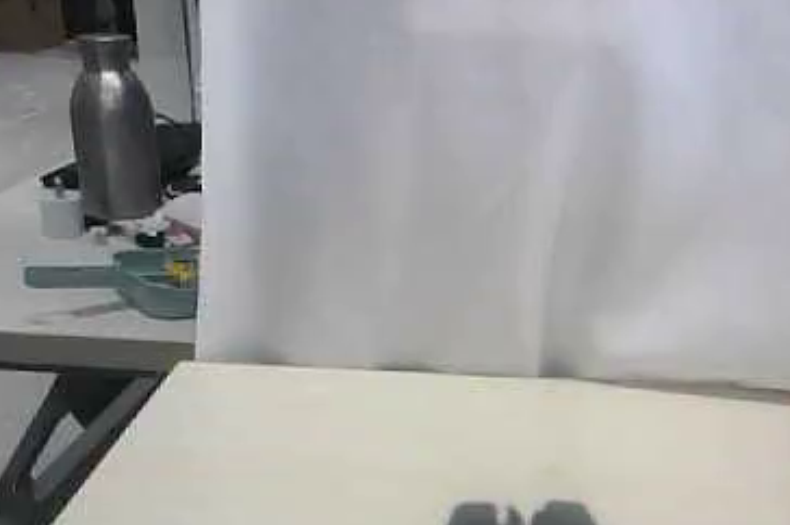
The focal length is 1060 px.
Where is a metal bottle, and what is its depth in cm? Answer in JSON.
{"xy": [111, 109], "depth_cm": 109.3}
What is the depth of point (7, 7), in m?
5.477
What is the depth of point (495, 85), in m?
0.671
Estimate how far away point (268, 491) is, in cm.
57.5
